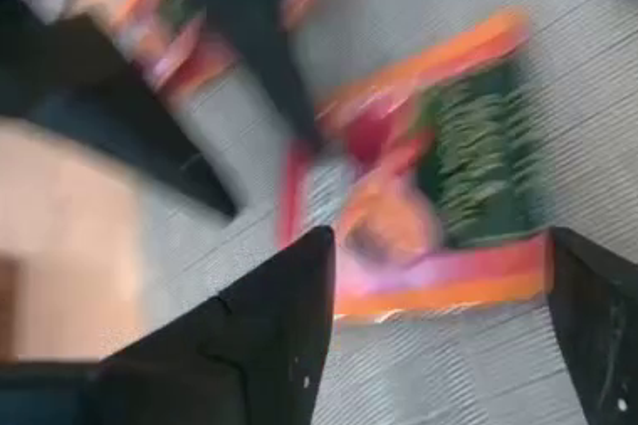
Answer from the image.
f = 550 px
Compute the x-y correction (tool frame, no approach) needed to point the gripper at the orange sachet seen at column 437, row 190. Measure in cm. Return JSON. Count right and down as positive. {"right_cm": -0.1, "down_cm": -0.8}
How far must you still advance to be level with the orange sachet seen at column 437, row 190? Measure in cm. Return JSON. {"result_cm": 1.9}
